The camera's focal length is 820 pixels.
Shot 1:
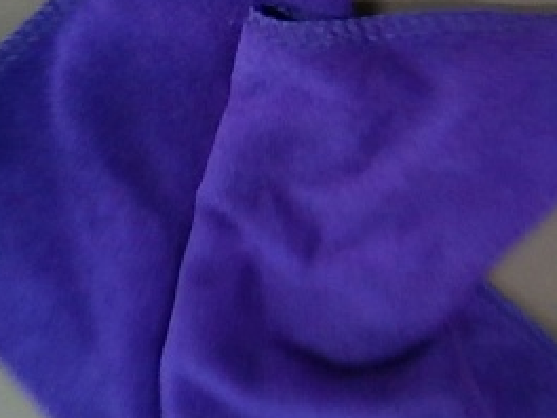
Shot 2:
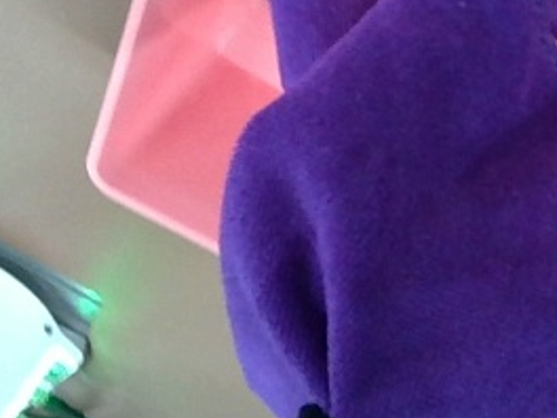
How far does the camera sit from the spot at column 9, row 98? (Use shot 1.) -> 22.3 cm
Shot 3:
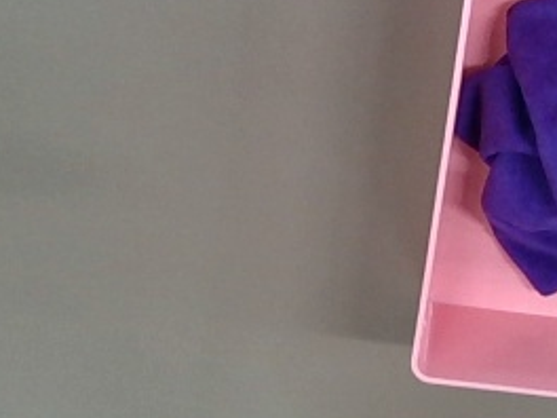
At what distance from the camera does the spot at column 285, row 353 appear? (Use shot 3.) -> 67.4 cm
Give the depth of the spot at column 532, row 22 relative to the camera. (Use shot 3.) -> 52.9 cm
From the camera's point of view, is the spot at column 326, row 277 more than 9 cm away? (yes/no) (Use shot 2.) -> Yes
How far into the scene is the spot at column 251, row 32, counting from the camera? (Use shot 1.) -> 19.5 cm
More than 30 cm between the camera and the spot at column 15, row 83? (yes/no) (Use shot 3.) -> Yes
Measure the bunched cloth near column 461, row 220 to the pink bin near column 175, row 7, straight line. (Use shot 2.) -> 20.1 cm
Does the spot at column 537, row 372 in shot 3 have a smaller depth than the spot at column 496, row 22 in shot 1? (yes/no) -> No
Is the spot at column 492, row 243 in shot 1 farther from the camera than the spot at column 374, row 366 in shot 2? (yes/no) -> Yes
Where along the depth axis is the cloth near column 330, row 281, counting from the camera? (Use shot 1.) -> 22.3 cm
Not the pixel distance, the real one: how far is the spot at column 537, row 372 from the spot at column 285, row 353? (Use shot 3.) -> 20.7 cm
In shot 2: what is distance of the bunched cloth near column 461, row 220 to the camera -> 14.9 cm
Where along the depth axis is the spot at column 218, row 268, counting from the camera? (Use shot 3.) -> 65.4 cm
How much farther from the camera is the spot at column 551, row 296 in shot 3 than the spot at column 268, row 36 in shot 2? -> 22.2 cm
